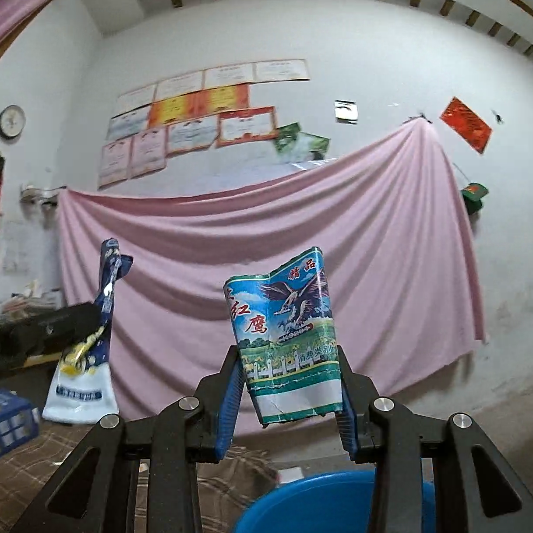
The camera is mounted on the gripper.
[request] Is the printed wrapper near <279, 312> small enough across to fit a 2 centimeters opening? Yes or no?
[reply] no
[request] Give me the range from the camera to the printed wrapper near <279, 312>.
[reply] 10.5 centimeters
[request] If I'm looking through this camera, how far away is the draped pink cloth sheet near <383, 211>?
[reply] 100.4 centimeters
